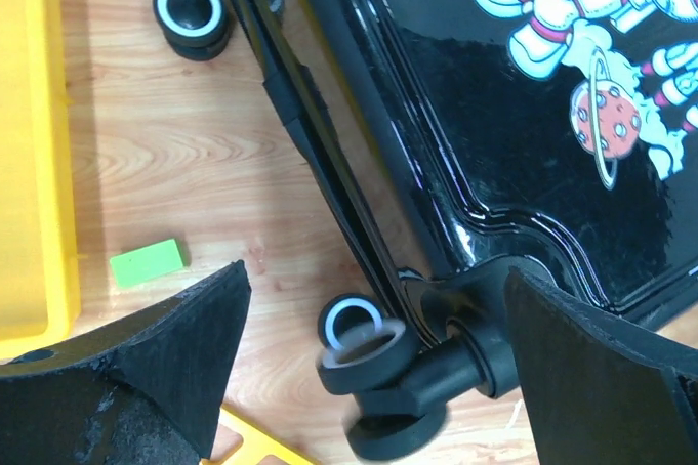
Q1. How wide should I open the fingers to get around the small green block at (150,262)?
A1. 2.6 cm.

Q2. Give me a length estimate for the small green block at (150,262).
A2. 5.1 cm.

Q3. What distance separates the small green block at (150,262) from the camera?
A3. 34.3 cm.

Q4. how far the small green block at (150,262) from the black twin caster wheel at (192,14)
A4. 20.1 cm.

